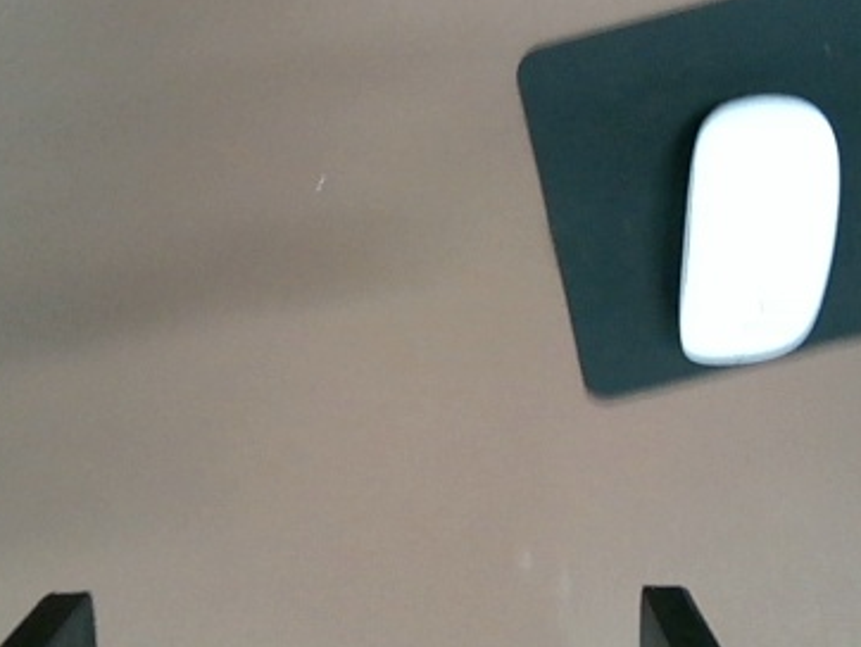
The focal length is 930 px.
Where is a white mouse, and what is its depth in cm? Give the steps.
Position in the image: (764, 186)
Edges: (685, 225), (834, 237)
Size in the image = sqrt((834 - 685)^2 + (237 - 225)^2) = 149 px
True size ≈ 5.9 cm
Depth = focal length * true size / size in the image = 930 * 5.9 / 149 = 36.8 cm
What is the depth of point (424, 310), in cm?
38.2
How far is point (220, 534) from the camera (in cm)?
42.4
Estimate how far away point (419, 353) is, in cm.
39.1
